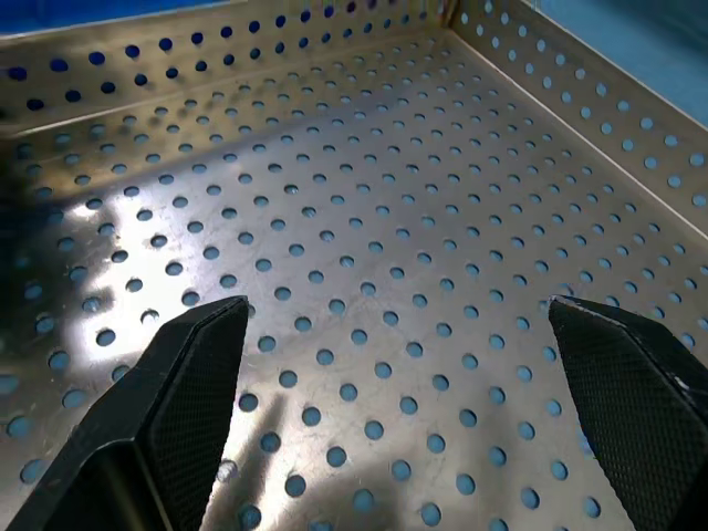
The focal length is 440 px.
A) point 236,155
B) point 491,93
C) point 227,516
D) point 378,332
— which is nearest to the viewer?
point 227,516

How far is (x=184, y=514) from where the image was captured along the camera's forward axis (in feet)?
0.214

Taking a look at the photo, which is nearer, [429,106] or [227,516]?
[227,516]

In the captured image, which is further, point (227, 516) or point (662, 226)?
point (662, 226)

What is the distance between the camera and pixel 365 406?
14.3cm

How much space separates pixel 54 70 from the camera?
0.180 meters

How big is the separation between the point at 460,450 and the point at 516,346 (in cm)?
4.6

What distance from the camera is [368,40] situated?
25.9 centimetres

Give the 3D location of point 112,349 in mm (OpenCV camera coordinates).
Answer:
(-78, 27, 143)

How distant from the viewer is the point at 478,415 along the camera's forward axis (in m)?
0.147

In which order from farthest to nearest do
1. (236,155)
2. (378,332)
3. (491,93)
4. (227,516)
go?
(491,93) → (236,155) → (378,332) → (227,516)

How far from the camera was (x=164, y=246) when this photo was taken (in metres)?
0.167

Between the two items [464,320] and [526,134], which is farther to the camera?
[526,134]

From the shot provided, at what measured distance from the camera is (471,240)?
0.188 metres

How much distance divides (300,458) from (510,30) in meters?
0.259

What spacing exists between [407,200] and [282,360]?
3.66 inches

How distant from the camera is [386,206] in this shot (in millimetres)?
192

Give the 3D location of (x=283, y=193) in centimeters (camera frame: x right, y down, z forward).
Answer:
(-2.7, -3.1, 18.8)

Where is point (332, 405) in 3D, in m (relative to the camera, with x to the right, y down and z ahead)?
(-0.005, 0.045, 0.142)

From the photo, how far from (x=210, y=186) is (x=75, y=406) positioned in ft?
0.319

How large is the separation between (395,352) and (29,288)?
0.131 m

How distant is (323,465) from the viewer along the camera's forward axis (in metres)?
0.133

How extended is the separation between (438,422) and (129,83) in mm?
197
